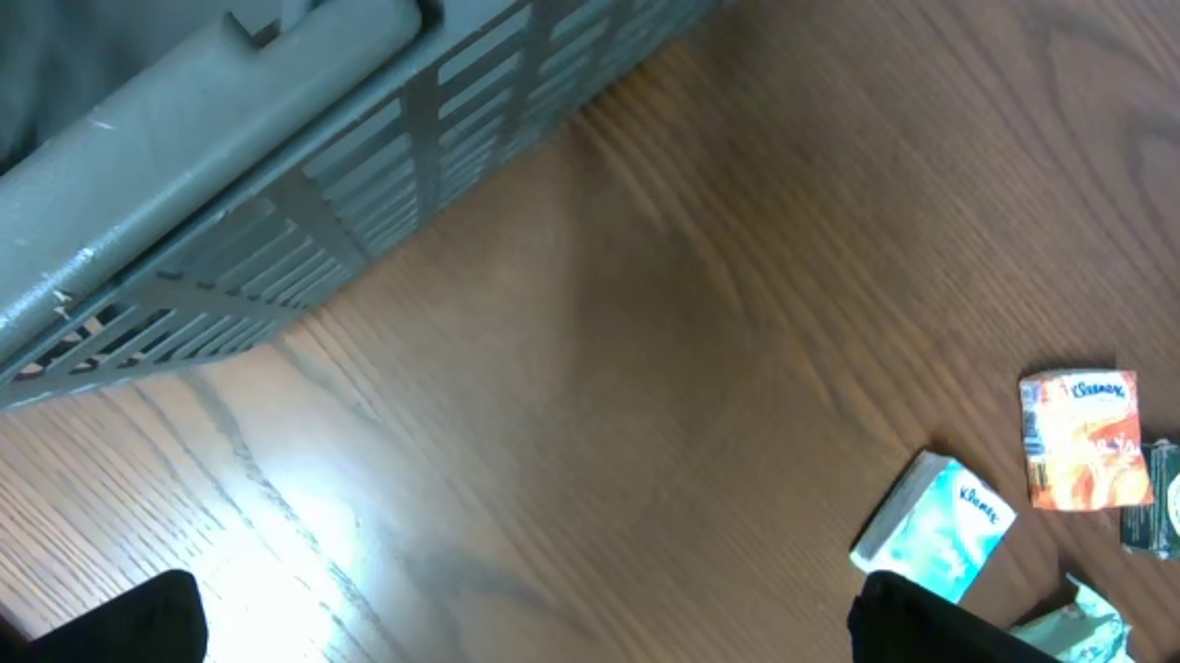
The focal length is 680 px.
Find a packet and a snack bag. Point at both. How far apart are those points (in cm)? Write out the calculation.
Packet: pixel (1081, 632), depth ~ 35.6 cm
Snack bag: pixel (1081, 402), depth ~ 35.3 cm
Offset across the image ~ 12.3 cm
Depth offset = 35.6 - 35.3 = 0.3 cm
Straight-line distance = sqrt(offset across the image**2 + depth offset**2) = sqrt(12.3**2 + 0.3**2) = 12.3 cm
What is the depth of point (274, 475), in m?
0.347
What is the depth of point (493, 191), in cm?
35.9
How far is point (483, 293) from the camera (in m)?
0.358
